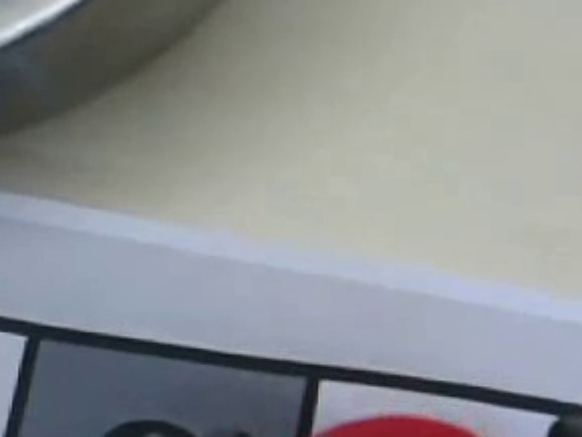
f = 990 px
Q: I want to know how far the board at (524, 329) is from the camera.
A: 149 mm
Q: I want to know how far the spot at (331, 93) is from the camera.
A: 164 mm
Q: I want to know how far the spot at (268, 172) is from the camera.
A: 162 mm
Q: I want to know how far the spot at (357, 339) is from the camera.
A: 152 mm
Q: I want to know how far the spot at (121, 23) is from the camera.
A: 139 mm
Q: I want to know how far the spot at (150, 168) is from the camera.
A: 165 mm
